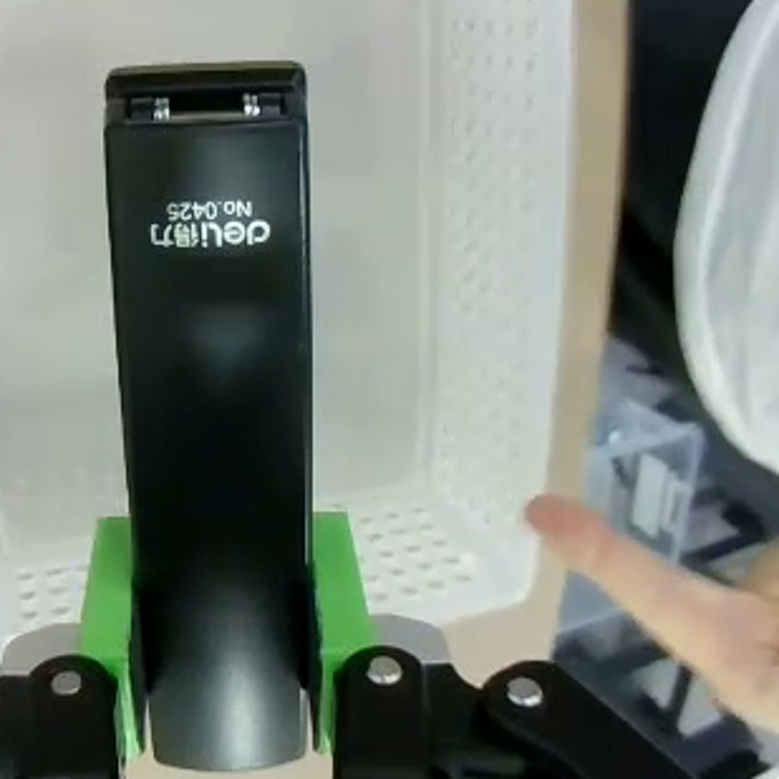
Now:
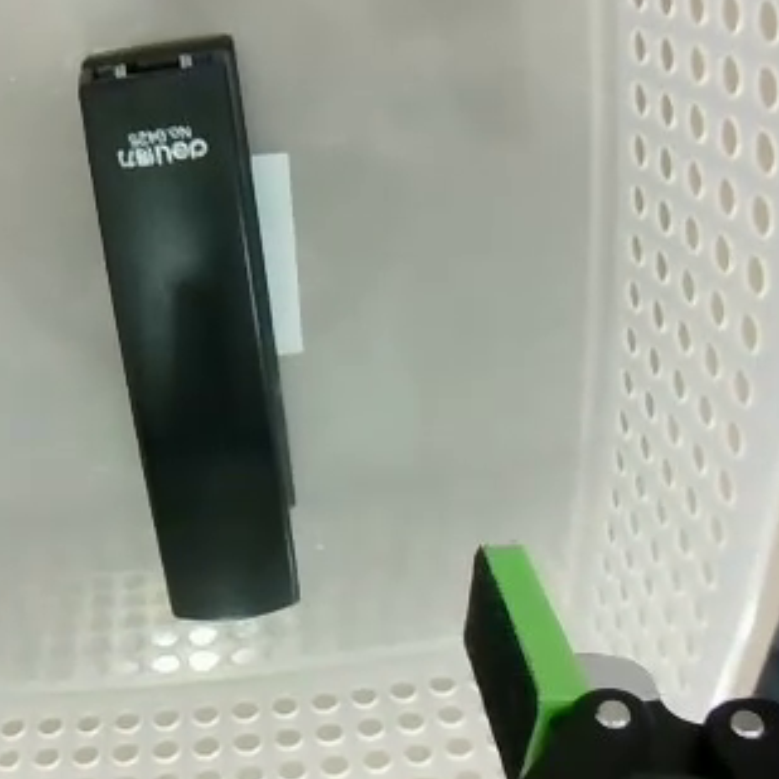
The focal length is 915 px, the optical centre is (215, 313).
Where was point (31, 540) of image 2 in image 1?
[50, 417]
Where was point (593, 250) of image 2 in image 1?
[424, 216]
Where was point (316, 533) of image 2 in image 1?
hidden
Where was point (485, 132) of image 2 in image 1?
[359, 139]
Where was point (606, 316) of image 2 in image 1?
[433, 259]
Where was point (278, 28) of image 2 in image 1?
hidden
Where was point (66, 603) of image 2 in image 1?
[70, 469]
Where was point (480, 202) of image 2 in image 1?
[355, 183]
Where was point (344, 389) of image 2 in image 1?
hidden
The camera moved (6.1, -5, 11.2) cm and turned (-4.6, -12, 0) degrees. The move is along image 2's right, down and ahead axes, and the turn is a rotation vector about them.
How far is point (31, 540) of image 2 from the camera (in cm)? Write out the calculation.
Match in image 1: (50, 417)
Lens distortion: too large to triangulate
Depth by eye ≈ 24.1 cm
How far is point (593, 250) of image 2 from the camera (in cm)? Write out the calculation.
Match in image 1: (424, 216)
Lens distortion: too large to triangulate
Depth by eye ≈ 21.1 cm
